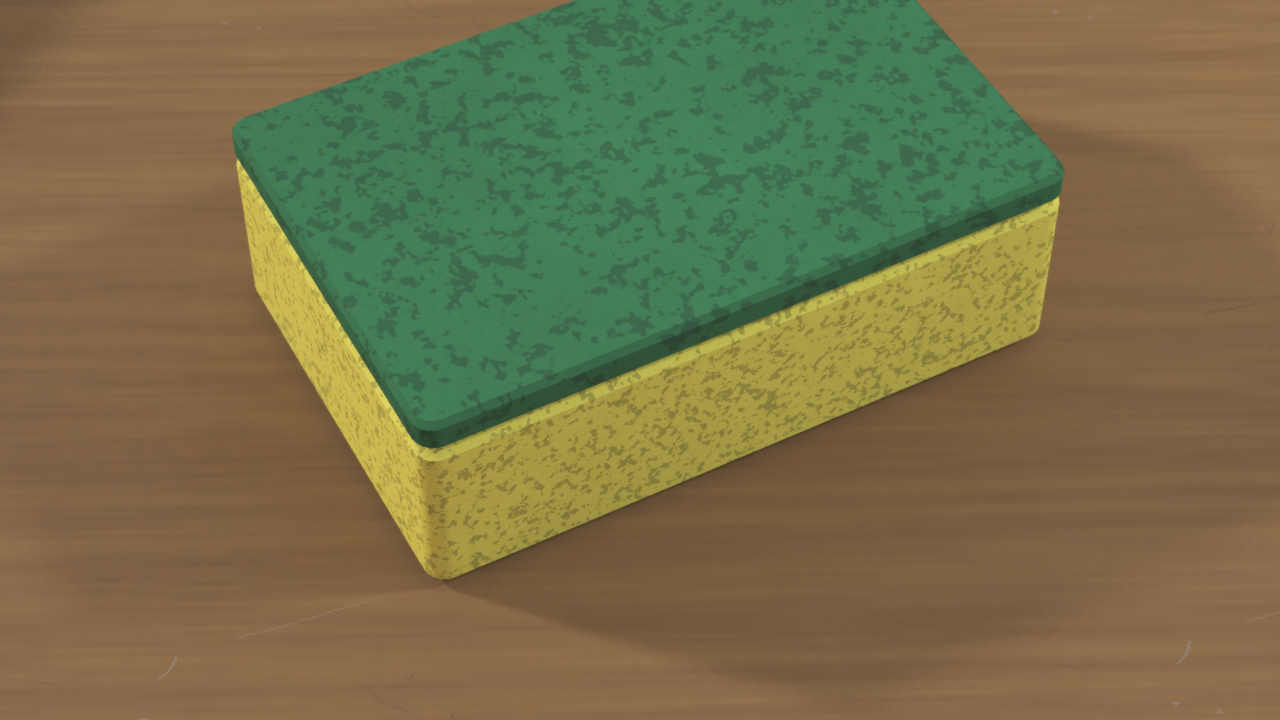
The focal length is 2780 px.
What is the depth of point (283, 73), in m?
0.508
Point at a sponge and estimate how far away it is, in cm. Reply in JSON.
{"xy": [636, 248], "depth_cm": 42.6}
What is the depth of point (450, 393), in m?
0.407
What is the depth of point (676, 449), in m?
0.436
